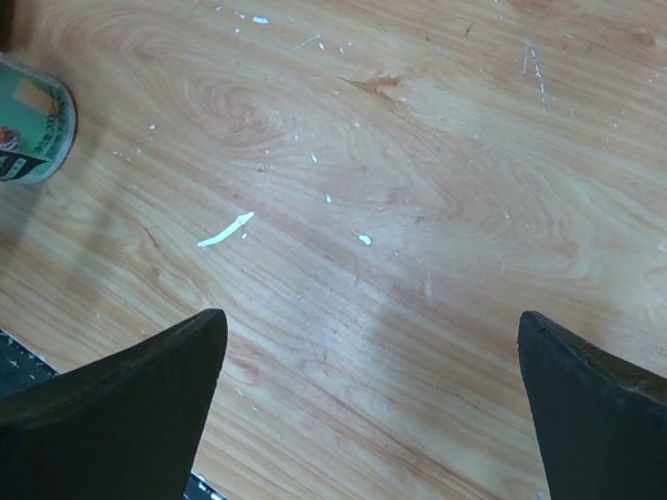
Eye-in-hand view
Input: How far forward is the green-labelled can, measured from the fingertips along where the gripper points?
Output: 133 millimetres
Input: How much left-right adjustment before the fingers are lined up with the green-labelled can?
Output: left by 175 millimetres
